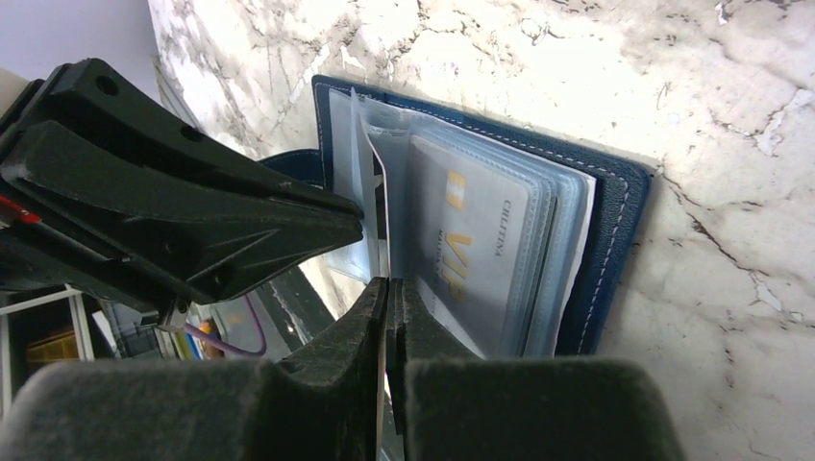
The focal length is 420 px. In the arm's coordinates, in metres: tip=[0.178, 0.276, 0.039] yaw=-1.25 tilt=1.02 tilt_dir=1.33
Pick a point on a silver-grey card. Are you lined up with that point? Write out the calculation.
Silver-grey card: pixel (468, 197)
Spot straight below the gripper: (430, 270)
Error right in the image ≈ 0.019 m
Error up in the image ≈ 0.034 m
Image right, in the arm's axes = (cos(yaw), sin(yaw)) = (cos(-1.25), sin(-1.25)) = (0.315, -0.949)
Image up, in the arm's axes = (-sin(yaw), cos(yaw)) = (0.949, 0.315)
Move = error right · image right + error up · image up = 0.019 · (0.315, -0.949) + 0.034 · (0.949, 0.315) = (0.038, -0.007) m
Target = tip + move = (0.178, 0.276) + (0.038, -0.007) = (0.216, 0.269) m
Length of the move = √(0.038² + (-0.007)²) = 0.039 m
Lined up (within 0.02 m)? 0.039 ≥ 0.02, so no
